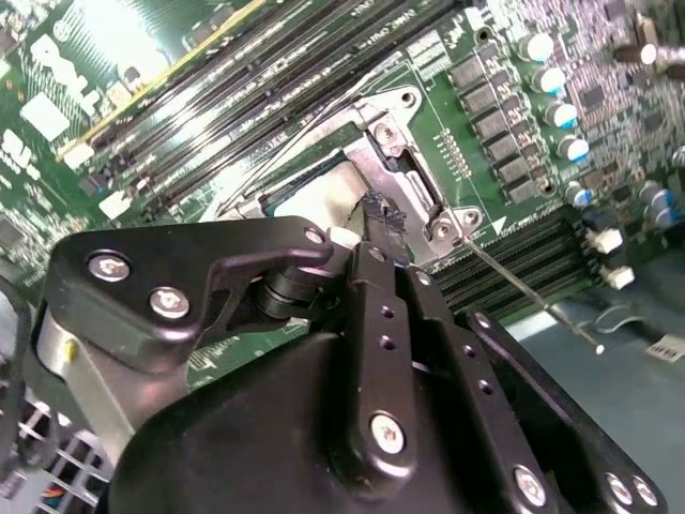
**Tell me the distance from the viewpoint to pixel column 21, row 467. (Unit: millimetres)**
About 216 mm

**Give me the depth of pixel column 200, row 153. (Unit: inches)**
About 6 in

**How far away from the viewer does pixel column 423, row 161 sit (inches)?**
About 6 in

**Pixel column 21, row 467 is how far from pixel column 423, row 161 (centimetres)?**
About 25 cm

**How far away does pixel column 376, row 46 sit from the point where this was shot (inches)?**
About 6 in

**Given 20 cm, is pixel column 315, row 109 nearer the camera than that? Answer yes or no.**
Yes

